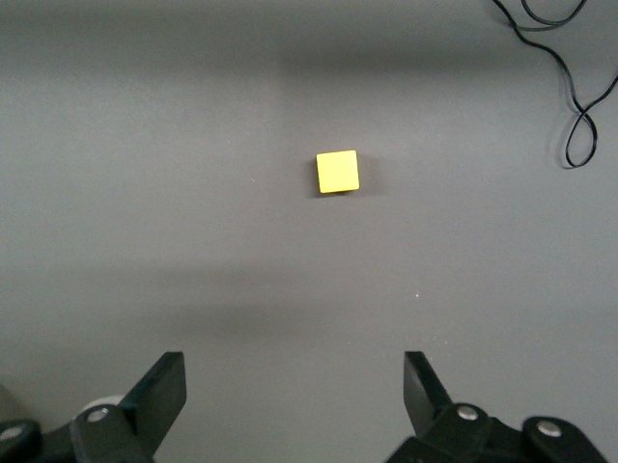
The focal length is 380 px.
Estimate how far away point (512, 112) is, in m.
0.496
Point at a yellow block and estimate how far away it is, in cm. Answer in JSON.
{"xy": [338, 168], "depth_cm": 47.2}
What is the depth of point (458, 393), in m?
0.570
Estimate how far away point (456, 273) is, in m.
0.538
